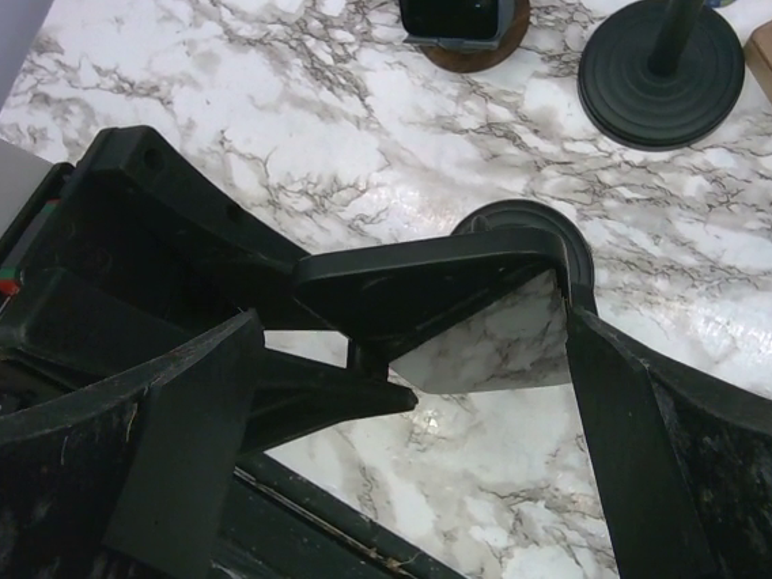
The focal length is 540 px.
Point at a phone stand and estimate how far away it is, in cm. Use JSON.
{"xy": [662, 68], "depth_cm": 36.3}
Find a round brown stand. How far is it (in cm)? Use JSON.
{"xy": [453, 61], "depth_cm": 42.0}
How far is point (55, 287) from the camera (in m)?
0.14
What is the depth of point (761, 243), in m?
0.36
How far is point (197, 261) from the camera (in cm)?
19.5
